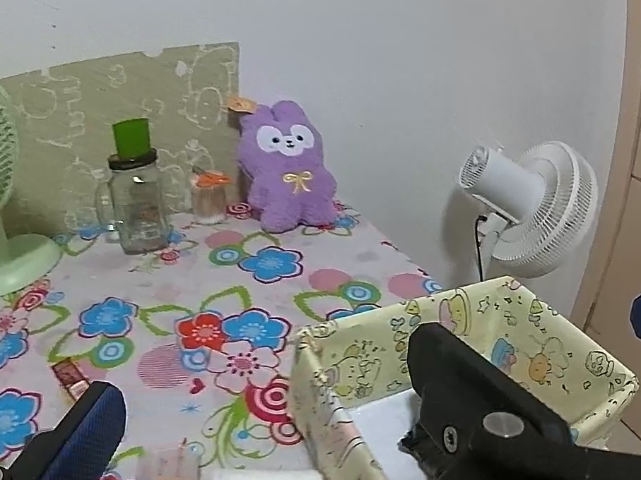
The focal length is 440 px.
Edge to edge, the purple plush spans 11.6 cm.
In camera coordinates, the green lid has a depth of 52.7 cm.
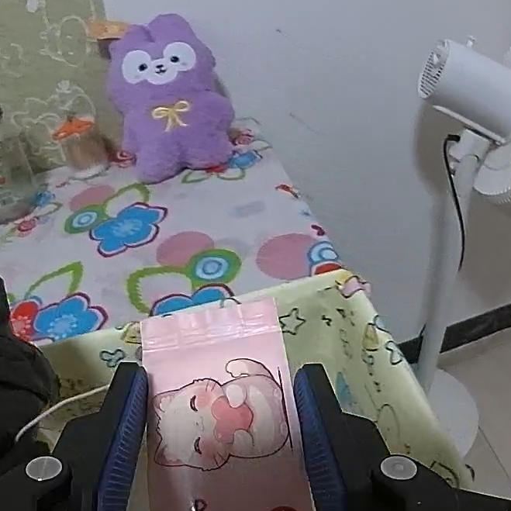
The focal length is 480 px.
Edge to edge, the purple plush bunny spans 12.1 cm.
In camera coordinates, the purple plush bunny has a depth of 52.7 cm.
